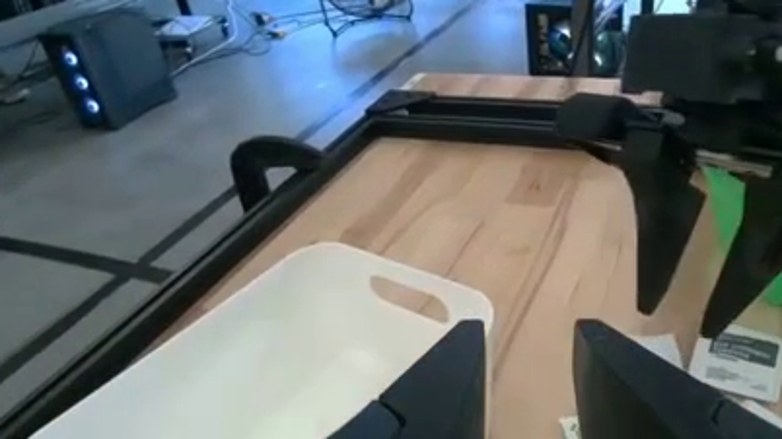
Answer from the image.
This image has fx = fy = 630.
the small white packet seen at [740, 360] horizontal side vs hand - right
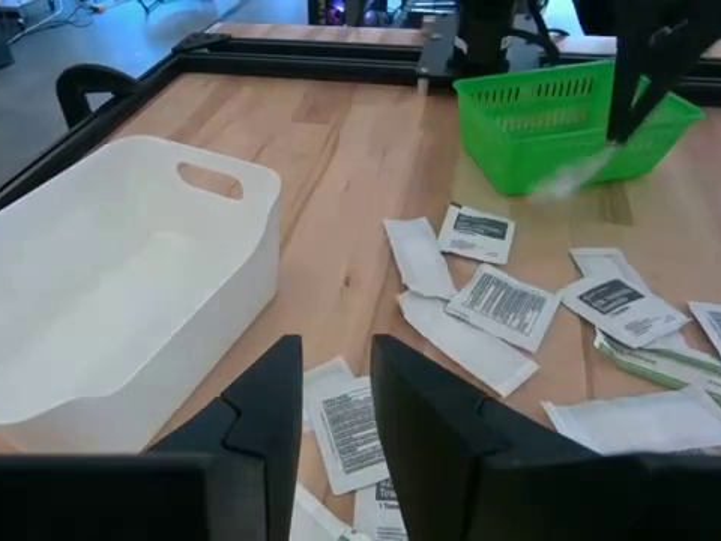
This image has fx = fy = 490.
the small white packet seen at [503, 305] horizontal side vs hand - right
